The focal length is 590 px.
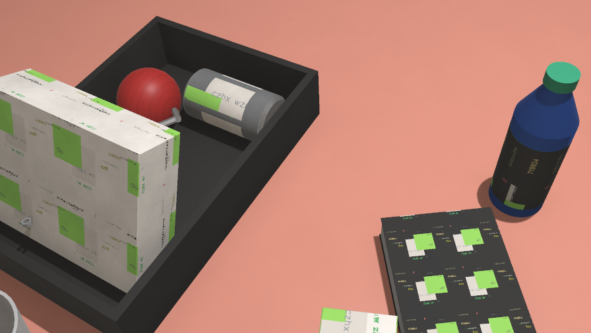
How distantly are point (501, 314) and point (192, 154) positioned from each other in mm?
411

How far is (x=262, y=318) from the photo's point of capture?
0.606m

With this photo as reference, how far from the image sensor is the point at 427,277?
1.932 ft

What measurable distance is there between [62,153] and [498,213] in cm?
47.5

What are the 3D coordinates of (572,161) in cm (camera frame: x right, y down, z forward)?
(33.7, -0.6, 71.3)

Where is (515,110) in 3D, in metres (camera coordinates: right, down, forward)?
(0.222, -0.057, 0.590)

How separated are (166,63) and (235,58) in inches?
5.50

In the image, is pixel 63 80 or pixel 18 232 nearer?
pixel 18 232

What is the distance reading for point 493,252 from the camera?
602 millimetres

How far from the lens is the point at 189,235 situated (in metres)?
0.594

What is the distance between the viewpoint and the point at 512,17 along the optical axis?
89.7 cm

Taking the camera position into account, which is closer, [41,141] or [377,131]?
[41,141]

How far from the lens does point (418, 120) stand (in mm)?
771

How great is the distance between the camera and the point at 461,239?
614 millimetres

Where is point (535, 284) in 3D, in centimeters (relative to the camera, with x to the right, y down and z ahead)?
(25.1, 12.3, 61.3)

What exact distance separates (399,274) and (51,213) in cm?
36.8

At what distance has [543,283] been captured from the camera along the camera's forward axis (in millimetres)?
613

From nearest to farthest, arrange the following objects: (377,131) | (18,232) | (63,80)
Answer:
1. (18,232)
2. (377,131)
3. (63,80)

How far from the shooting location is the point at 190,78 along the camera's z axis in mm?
747

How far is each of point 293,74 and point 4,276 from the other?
41.2 cm

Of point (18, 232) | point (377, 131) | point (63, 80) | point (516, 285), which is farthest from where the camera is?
point (63, 80)

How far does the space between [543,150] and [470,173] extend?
138 millimetres
